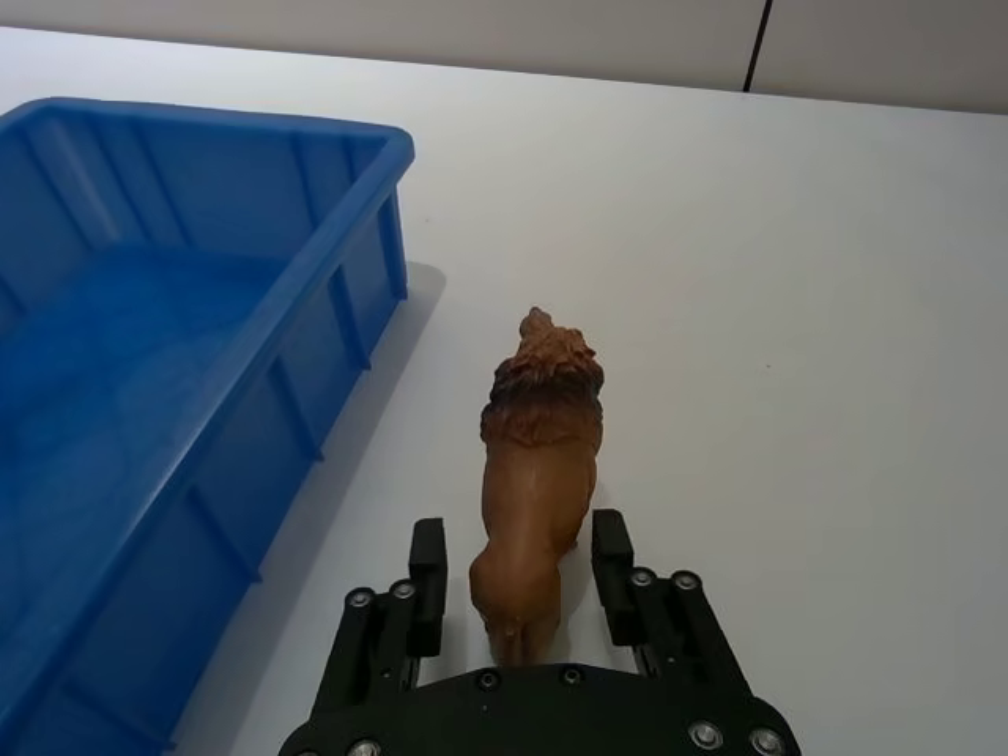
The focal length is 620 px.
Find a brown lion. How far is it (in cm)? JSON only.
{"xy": [536, 448], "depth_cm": 16.1}
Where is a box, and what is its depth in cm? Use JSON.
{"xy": [237, 139], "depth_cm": 26.0}
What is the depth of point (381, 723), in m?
0.10
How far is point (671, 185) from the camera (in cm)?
36.8
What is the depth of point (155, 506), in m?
0.13
